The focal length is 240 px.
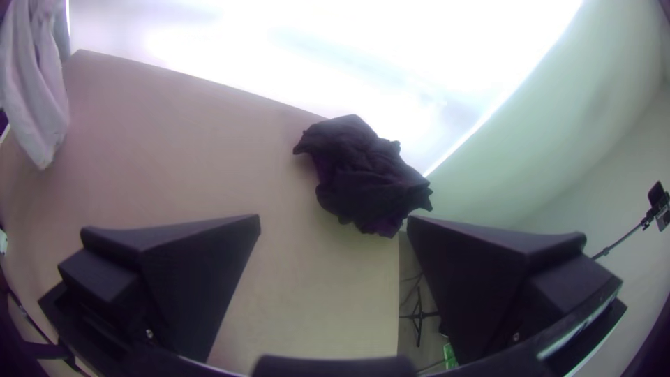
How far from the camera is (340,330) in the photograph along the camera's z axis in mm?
334

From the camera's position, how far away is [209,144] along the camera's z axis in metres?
0.45

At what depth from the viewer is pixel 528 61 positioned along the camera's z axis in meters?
0.51

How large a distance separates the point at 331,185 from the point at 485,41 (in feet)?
1.87

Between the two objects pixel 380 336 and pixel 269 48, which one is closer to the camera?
pixel 380 336

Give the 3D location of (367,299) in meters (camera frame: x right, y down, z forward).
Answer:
(0.058, 0.257, 0.385)

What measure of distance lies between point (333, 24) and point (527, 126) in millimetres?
779

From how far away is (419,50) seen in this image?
0.57m

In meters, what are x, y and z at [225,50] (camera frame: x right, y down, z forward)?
(-0.328, -0.324, 0.604)

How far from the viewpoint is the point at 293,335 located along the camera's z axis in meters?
0.30

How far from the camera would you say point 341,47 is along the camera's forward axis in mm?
593

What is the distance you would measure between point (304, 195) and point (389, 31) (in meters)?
0.45

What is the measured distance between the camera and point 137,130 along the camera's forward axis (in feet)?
1.28

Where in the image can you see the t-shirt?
(35, 91)

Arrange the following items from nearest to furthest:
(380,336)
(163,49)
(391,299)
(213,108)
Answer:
(380,336)
(391,299)
(213,108)
(163,49)

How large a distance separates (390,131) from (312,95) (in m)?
0.29

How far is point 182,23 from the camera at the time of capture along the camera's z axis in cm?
52.5

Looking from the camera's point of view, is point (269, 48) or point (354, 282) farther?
point (269, 48)
